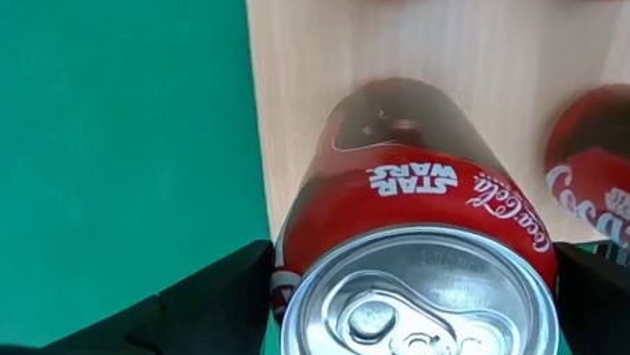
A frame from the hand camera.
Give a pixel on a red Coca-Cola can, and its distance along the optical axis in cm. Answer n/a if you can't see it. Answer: (416, 278), 8.9 cm
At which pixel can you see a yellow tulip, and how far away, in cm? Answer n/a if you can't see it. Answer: n/a
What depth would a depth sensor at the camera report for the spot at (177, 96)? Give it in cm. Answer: ~23.7 cm.
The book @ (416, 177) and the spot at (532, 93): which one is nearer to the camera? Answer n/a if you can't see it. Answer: n/a
